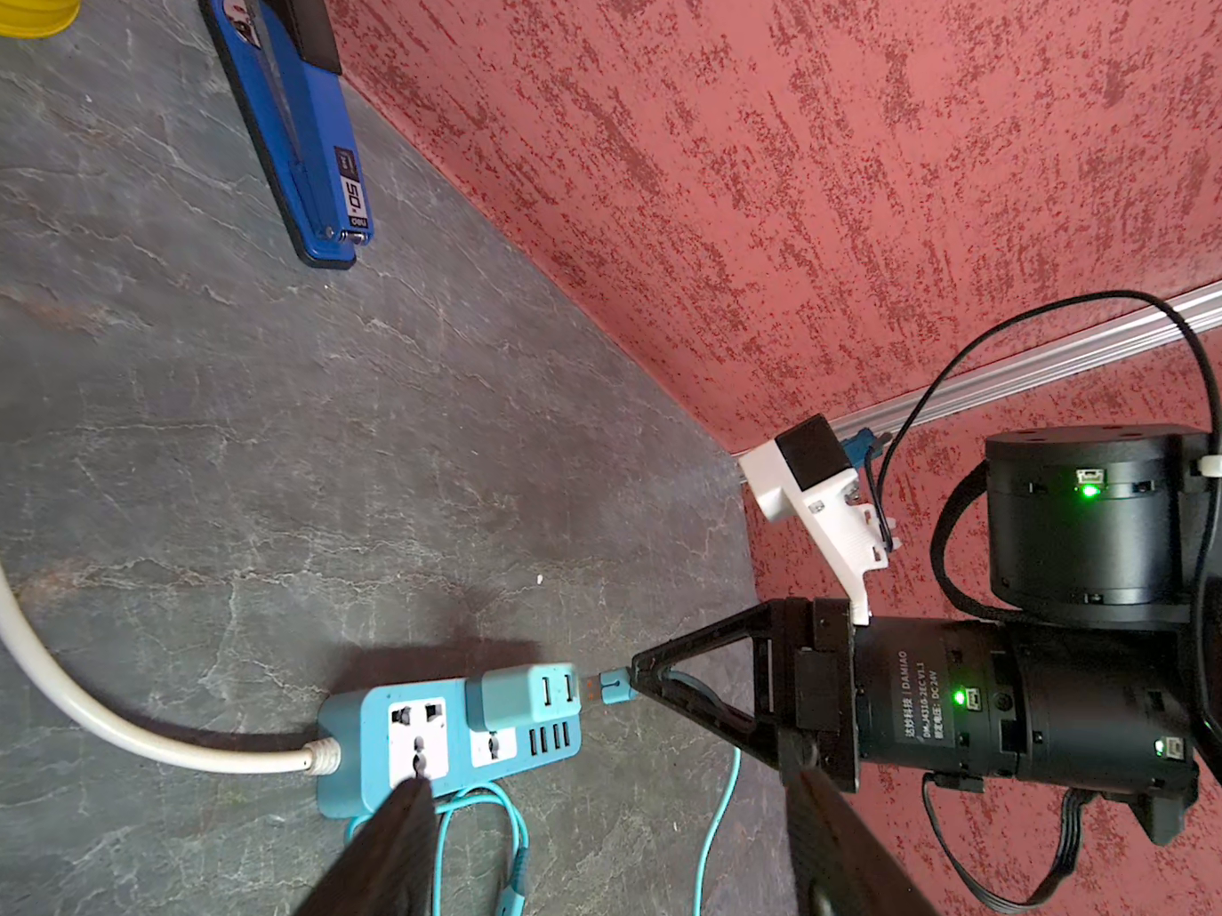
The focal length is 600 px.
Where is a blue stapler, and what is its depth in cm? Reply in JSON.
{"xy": [270, 27], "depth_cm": 32.0}
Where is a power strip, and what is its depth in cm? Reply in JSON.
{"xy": [489, 727], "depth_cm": 29.9}
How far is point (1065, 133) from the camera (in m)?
0.499
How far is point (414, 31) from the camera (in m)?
0.413
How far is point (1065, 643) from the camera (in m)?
0.221
